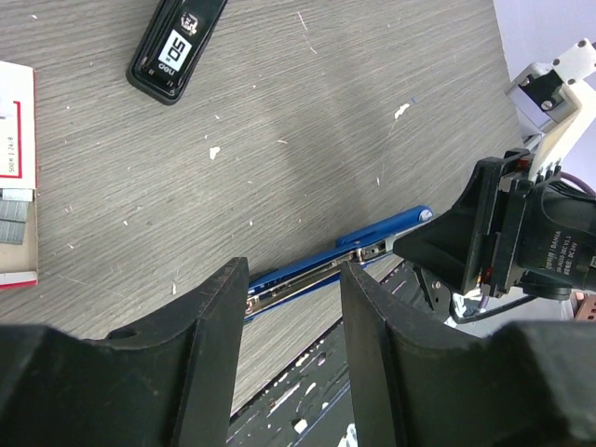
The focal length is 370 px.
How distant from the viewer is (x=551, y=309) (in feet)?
2.177

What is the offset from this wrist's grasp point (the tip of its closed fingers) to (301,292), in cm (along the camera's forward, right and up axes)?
(14.6, 0.4, -3.8)

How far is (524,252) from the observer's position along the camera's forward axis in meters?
0.240

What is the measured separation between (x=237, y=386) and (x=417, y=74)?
0.387m

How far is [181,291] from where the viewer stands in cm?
26.6

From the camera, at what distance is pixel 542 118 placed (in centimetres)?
22.1

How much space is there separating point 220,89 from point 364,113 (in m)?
0.160

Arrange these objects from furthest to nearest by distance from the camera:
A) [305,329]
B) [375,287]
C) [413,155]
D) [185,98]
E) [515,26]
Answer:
1. [515,26]
2. [413,155]
3. [305,329]
4. [185,98]
5. [375,287]

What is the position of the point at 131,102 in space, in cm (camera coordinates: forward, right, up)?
(24.5, -11.2, 8.2)

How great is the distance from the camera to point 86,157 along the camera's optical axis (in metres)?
0.229

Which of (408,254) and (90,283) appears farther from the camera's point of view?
(408,254)

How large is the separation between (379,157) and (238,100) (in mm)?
168

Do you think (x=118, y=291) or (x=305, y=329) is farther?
(x=305, y=329)

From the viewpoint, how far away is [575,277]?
0.729ft

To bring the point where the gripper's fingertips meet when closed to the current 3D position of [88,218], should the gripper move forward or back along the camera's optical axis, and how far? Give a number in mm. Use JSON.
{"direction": "forward", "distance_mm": 81}

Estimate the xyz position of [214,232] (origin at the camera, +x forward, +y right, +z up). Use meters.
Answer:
(0.281, -0.064, -0.006)

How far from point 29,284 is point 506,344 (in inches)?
9.51

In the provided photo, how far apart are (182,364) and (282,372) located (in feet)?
0.903

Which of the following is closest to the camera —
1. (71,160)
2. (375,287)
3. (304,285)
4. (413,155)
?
(375,287)

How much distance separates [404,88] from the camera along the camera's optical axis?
41.5 cm

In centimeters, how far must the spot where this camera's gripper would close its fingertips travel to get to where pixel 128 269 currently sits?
14.7

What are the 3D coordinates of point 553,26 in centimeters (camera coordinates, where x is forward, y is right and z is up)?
(52.4, 36.9, 28.7)

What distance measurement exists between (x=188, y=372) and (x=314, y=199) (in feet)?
0.911

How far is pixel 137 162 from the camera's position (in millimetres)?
248

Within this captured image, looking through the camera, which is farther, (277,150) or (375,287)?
(277,150)

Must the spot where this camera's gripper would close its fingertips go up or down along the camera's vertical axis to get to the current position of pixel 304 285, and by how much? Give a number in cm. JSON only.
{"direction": "down", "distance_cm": 3.2}

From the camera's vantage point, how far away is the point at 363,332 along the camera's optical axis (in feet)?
0.313
